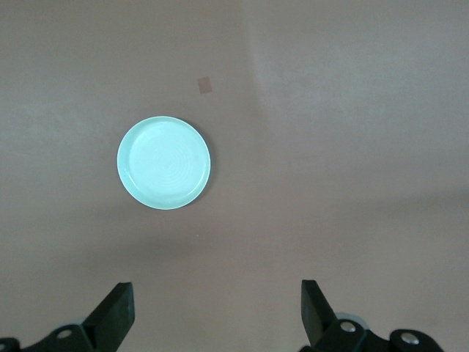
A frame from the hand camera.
Not the length, the width: how wide is the plate (centimetres)? No need to be exact. Return JSON. Answer: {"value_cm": 18}
